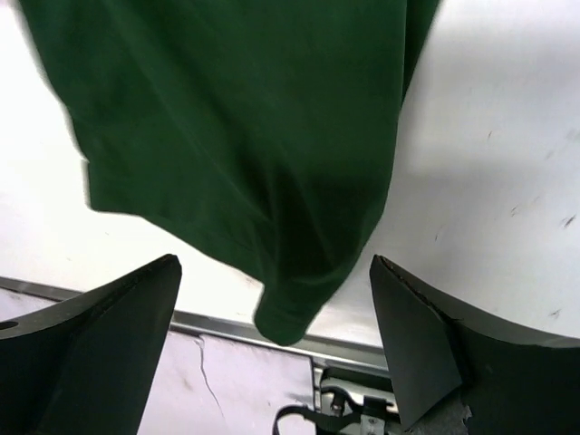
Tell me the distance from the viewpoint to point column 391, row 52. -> Estimated at 12.7 cm.
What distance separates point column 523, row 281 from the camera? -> 17.2 cm.
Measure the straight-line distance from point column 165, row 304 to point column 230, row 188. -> About 7.7 cm apart.
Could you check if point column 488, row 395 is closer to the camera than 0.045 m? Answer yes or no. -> No.
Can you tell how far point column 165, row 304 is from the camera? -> Roughly 13.1 cm from the viewpoint.
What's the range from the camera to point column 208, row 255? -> 22.6 cm.
